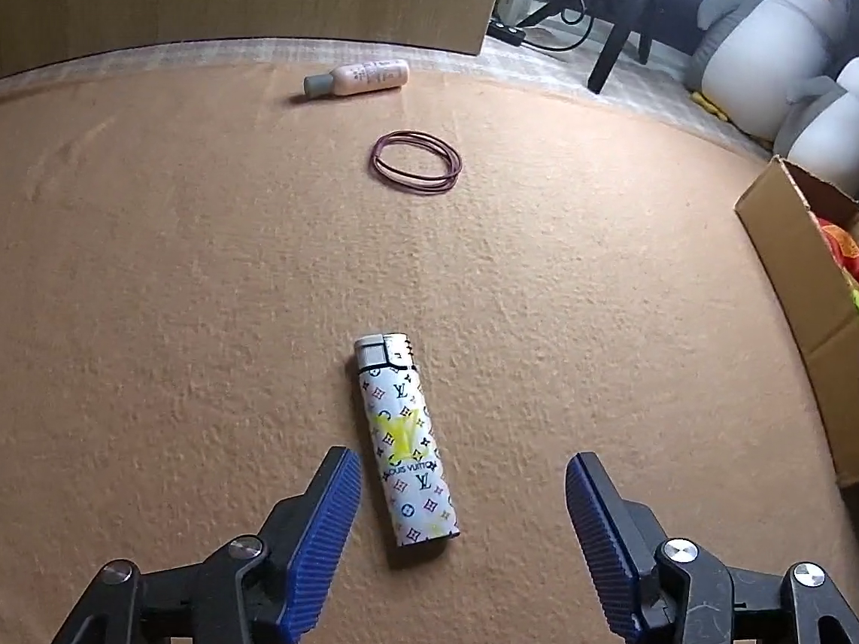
How wide does the hand have to open to take the patterned lighter near [406, 441]?
A. 2.8in
B. 1.6in
C. 0.9in
D. 0.5in

C. 0.9in

Which of the two, the small pink bottle near [359, 79] or the table near [160, 312], is further from the camera?
A. the table
B. the small pink bottle

B. the small pink bottle

Looking at this photo, what's the depth of the patterned lighter near [406, 441]?
A. 3.9in
B. 6.6in

B. 6.6in

